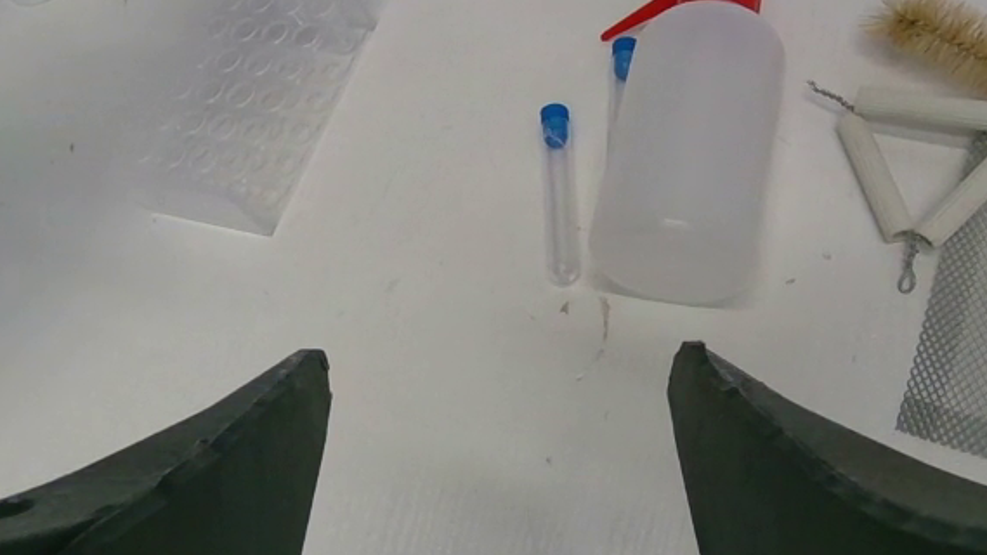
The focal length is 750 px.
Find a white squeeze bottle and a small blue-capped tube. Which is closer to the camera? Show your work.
White squeeze bottle: at (680, 198), depth ≈ 24.8 cm
Small blue-capped tube: at (562, 236), depth ≈ 31.2 cm
Comparison: 24.8 < 31.2
Closer: white squeeze bottle
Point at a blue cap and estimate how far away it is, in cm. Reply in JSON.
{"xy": [552, 115], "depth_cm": 32.9}
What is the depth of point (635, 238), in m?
0.255
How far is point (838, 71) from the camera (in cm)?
31.4
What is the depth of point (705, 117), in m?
0.257
